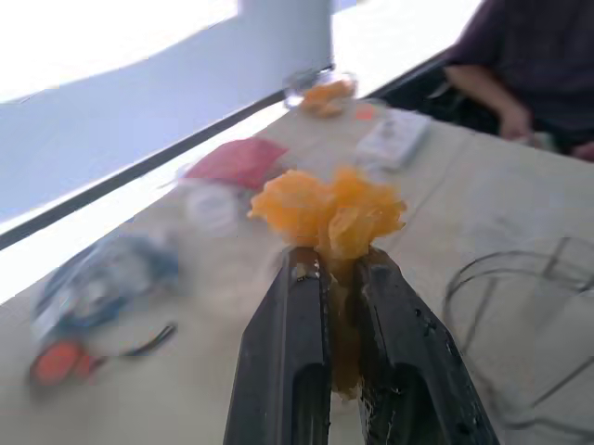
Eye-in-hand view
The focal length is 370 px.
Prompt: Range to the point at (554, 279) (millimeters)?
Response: Roughly 441 millimeters

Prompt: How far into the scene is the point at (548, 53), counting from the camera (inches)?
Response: Roughly 32.9 inches

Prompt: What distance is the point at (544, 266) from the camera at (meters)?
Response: Roughly 0.456 meters

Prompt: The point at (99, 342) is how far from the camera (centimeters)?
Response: Roughly 43.5 centimeters

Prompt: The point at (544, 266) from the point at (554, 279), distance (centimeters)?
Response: Roughly 2.0 centimeters

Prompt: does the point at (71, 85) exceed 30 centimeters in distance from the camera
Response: Yes

